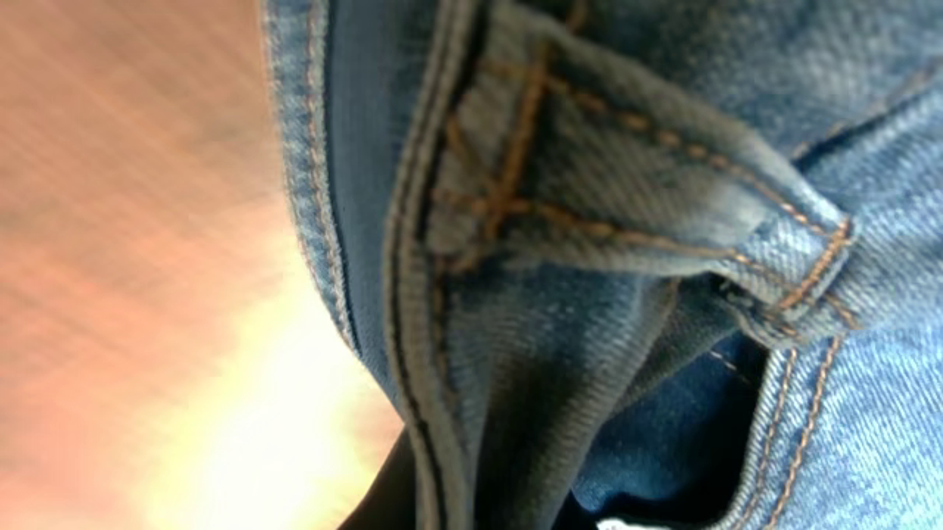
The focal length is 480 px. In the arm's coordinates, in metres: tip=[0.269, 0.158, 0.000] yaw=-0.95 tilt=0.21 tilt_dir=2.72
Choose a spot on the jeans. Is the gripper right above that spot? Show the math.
Jeans: pixel (616, 184)
Where the gripper would land: (474, 406)
Error right in the picture ≈ 0.019 m
Error up in the picture ≈ 0.055 m
Picture right, in the arm's axes = (cos(yaw), sin(yaw)) = (cos(-0.95), sin(-0.95)) = (0.582, -0.813)
Picture up, in the arm's axes = (-sin(yaw), cos(yaw)) = (0.813, 0.582)
Move = error right · picture right + error up · picture up = 0.019 · (0.582, -0.813) + 0.055 · (0.813, 0.582) = (0.056, 0.017) m
Target = tip + move = (0.269, 0.158) + (0.056, 0.017) = (0.325, 0.175) m
Distance to move = √(0.056² + 0.017²) = 0.059 m
Lined up (within 0.02 m)? 0.059 ≥ 0.02, so no
